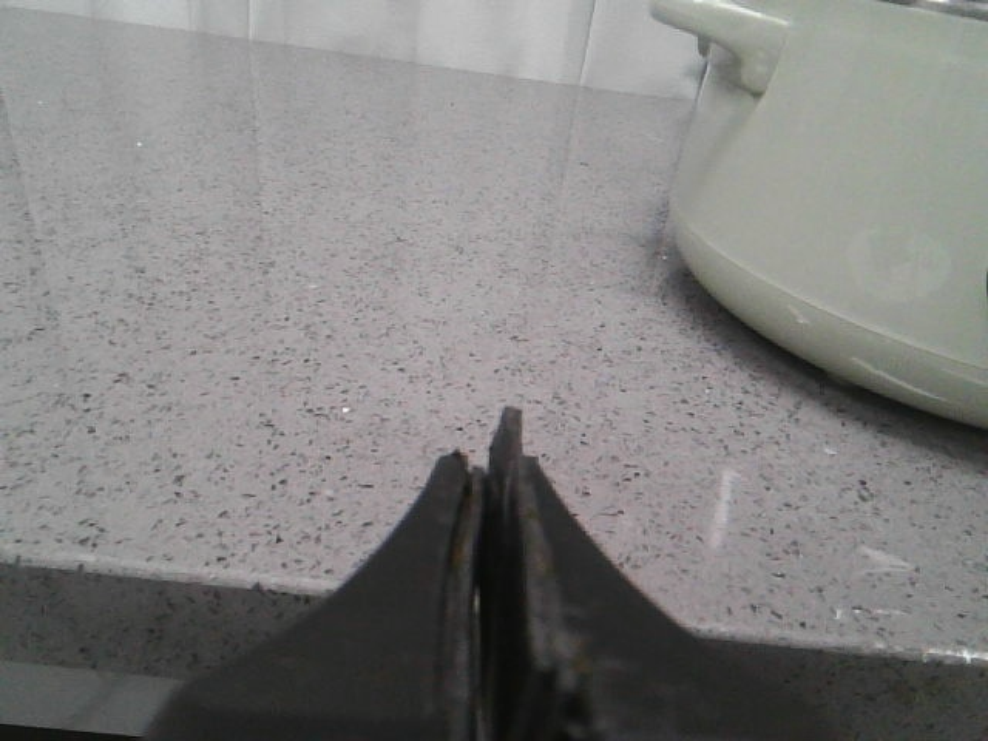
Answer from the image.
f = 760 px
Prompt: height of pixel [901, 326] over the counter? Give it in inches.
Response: about 1.6 inches

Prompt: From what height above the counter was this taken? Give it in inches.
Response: about 5.6 inches

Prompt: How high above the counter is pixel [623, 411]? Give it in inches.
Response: about 0.0 inches

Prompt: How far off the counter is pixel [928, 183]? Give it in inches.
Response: about 3.4 inches

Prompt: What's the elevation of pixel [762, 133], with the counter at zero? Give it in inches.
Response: about 3.3 inches

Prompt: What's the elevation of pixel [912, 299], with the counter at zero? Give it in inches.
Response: about 2.0 inches

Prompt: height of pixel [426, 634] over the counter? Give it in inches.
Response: about 3.5 inches

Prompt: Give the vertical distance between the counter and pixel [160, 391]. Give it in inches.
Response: about 0.0 inches

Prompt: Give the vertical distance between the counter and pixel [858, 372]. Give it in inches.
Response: about 0.7 inches

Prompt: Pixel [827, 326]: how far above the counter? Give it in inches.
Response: about 1.3 inches

